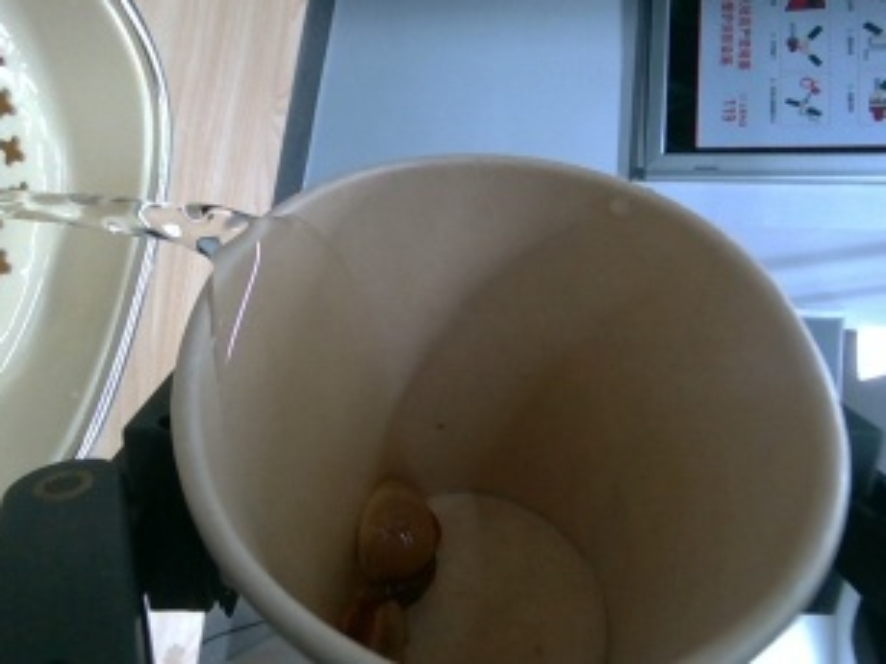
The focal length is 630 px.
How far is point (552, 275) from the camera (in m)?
0.11
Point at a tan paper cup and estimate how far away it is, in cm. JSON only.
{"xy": [483, 330], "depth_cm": 12.1}
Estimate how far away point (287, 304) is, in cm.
8.9
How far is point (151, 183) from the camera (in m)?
0.17
